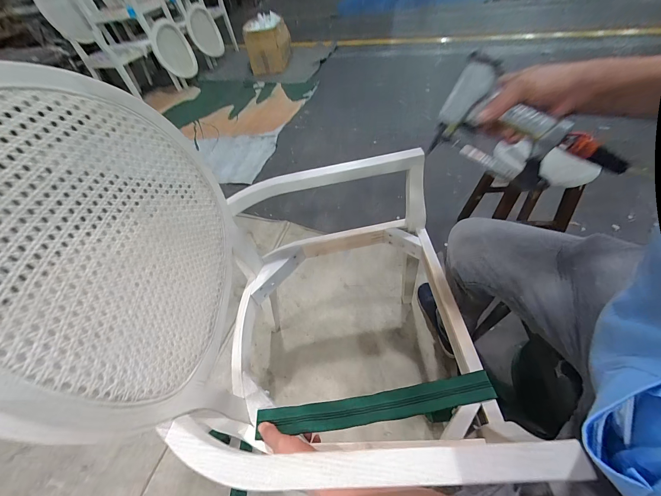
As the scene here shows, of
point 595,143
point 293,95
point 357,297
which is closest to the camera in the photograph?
point 595,143

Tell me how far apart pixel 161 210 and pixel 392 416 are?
0.516 meters

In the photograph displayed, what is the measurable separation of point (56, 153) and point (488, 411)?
0.700 metres

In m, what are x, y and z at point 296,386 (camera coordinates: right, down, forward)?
(-0.113, 0.459, 0.924)

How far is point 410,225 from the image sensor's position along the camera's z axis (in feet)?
2.399

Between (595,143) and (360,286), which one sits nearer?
(595,143)

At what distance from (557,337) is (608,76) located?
1.265ft

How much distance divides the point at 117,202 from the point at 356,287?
34.83 inches

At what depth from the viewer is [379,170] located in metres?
0.615

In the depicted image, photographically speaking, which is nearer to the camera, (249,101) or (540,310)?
(540,310)

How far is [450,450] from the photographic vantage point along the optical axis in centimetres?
28.4

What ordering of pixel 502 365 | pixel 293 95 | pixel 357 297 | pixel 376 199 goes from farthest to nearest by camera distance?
pixel 293 95
pixel 376 199
pixel 357 297
pixel 502 365

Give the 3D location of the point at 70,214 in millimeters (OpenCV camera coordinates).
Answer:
(-295, -38, 316)

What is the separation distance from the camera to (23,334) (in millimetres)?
236

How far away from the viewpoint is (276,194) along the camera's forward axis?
636mm

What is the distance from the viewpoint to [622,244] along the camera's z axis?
442 mm

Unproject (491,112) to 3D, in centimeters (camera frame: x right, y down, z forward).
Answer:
(22.6, -19.0, 39.0)

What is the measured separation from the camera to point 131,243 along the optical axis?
1.243 feet

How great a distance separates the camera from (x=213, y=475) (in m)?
0.300

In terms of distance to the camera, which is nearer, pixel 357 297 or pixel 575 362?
pixel 575 362

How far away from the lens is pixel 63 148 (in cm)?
32.7

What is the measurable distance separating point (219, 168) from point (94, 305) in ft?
4.819

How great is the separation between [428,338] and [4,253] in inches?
39.47
